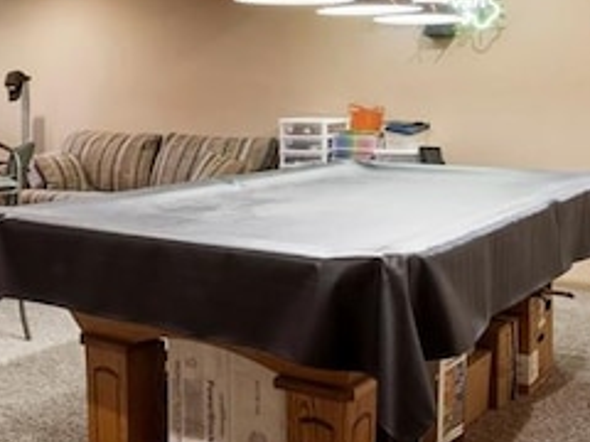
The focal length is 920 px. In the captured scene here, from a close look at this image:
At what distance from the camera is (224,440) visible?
273 centimetres

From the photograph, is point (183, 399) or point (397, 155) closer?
point (183, 399)

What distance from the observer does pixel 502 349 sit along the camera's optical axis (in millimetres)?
3736

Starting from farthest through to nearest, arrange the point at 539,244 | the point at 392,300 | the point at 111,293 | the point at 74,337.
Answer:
the point at 74,337, the point at 539,244, the point at 111,293, the point at 392,300

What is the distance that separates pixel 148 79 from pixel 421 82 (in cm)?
261

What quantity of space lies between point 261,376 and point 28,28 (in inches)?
279

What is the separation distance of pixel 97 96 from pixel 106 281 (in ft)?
20.4

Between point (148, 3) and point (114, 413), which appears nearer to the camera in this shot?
point (114, 413)

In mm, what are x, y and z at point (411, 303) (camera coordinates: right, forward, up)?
(268, 2204, -191)

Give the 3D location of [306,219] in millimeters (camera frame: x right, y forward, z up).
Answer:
(31, 3034, 6)

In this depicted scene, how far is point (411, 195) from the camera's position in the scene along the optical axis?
3.78m

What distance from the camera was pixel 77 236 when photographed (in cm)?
257

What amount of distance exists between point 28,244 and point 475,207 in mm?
1571

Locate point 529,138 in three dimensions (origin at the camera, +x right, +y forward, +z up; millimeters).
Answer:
(1569, 6379, 565)

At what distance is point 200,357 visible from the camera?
9.04 ft

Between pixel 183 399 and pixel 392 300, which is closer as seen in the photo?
pixel 392 300

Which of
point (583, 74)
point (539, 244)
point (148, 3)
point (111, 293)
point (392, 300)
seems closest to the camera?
point (392, 300)

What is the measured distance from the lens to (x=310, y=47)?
23.3 ft

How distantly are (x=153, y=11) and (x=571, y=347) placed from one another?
482 cm

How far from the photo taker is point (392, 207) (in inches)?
133

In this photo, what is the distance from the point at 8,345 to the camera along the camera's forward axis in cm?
447

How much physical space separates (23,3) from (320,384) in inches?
292

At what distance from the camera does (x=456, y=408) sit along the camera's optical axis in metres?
3.27
